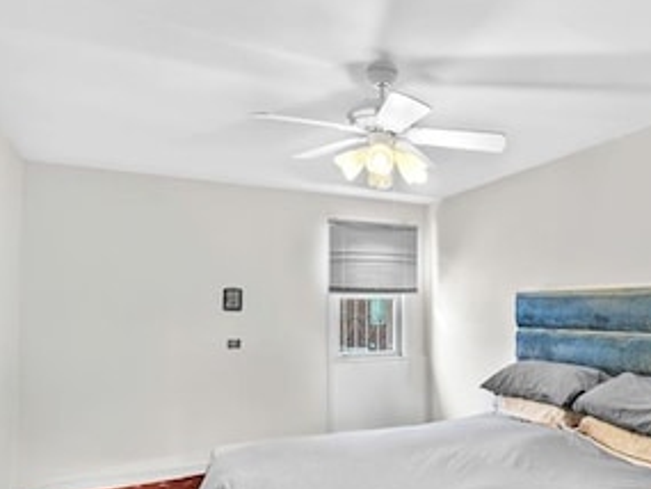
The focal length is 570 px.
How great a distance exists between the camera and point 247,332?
510 cm

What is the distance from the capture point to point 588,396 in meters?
2.80

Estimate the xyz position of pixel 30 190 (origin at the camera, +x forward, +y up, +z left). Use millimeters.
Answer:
(4826, 314, 1979)

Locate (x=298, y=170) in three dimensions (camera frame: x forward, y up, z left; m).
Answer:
(4.60, 0.52, 0.13)

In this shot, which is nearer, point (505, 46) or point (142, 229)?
point (505, 46)

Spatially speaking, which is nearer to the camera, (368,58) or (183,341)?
(368,58)

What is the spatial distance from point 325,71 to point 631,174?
74.7 inches

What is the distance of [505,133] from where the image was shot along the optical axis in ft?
11.2

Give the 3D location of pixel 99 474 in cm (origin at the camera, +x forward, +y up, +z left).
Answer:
(464, -177, 163)

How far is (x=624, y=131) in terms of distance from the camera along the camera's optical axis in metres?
3.23

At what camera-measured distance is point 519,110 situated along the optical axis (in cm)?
302

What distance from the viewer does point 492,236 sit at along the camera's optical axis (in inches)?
180

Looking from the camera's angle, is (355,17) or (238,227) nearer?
(355,17)

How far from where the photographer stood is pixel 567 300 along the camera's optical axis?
139 inches

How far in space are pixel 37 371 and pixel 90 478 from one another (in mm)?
873

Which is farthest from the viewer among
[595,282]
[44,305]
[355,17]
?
[44,305]

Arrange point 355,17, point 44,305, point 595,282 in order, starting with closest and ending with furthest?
1. point 355,17
2. point 595,282
3. point 44,305

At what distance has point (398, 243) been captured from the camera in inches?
220

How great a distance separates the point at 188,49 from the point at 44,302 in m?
2.79

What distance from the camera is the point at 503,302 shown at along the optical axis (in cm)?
437

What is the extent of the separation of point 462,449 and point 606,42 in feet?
6.40

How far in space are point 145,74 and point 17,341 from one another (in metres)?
2.47

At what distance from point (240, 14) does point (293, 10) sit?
0.21 meters
